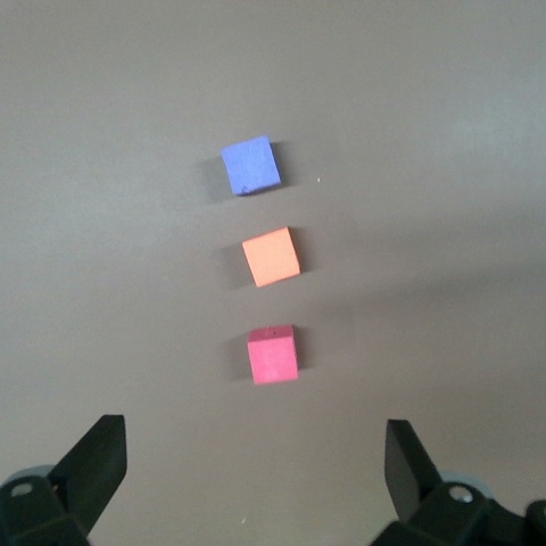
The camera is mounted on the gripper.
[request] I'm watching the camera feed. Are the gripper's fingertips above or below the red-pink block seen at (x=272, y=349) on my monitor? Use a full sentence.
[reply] In the photo, the gripper's fingertips are below the red-pink block seen at (x=272, y=349).
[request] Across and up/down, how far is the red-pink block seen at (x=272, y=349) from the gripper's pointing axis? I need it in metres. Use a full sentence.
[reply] To center the red-pink block seen at (x=272, y=349) on the tool axis, the gripper moves 0.007 metres to the left and 0.070 metres down.
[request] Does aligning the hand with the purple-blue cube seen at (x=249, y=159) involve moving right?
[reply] Nope.
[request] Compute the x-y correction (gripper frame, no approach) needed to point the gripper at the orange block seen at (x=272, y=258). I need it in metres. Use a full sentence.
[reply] The sideways and vertical offset from the gripper's axis to the orange block seen at (x=272, y=258) is 0.006 metres to the left and 0.051 metres up.
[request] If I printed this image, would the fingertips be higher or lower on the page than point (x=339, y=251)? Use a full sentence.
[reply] In the image, the fingertips appear lower than point (x=339, y=251).
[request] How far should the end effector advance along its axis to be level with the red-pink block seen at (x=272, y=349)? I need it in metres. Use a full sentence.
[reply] In the gripper's forward direction, the gap from the tips to the red-pink block seen at (x=272, y=349) measures 0.417 metres.
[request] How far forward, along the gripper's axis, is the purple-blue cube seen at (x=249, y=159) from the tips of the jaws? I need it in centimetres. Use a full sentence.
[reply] The axial distance from the jaws to the purple-blue cube seen at (x=249, y=159) is 40.2 centimetres.
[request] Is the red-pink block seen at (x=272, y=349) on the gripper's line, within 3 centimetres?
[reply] Nope.
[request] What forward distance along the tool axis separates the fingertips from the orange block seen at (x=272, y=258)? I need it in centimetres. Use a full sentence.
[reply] Moving straight along its axis, the tool tip reaches the level of the orange block seen at (x=272, y=258) after 41.2 centimetres.
